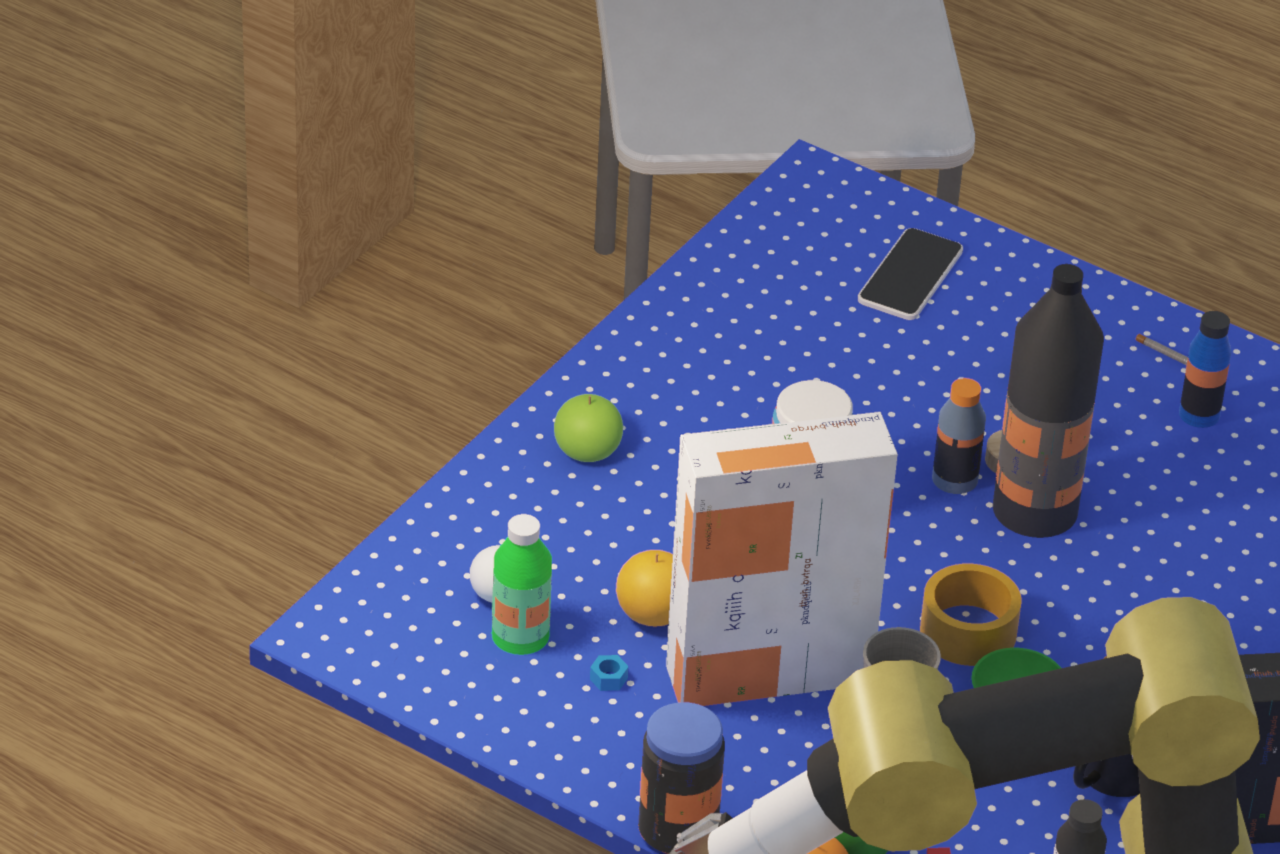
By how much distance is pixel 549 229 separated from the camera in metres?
5.647

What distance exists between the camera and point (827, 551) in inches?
155.09

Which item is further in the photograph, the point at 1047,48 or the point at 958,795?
the point at 1047,48

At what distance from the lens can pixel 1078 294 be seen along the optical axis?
4077 millimetres

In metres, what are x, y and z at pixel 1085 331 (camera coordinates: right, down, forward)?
(0.437, -0.094, 4.091)

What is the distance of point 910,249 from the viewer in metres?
4.576

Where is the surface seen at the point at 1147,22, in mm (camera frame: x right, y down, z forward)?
(738, -589, 6068)

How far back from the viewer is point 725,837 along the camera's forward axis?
11.770 feet

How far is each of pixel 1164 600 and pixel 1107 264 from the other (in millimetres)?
2127

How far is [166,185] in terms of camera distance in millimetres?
5685

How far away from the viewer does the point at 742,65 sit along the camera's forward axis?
5170 mm

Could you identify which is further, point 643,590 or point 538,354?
point 538,354

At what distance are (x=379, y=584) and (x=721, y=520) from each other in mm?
436

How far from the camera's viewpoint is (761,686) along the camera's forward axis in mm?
4041

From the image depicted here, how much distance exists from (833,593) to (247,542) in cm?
135.5

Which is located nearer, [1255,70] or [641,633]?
[641,633]

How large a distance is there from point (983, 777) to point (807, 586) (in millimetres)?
503

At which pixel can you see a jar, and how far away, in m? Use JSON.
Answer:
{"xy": [679, 772], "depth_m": 3.813}
